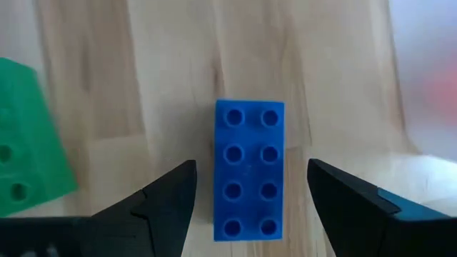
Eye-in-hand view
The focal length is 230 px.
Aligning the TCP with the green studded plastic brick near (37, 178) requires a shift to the left.
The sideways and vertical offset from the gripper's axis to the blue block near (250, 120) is 0 inches left and 1 inch up.
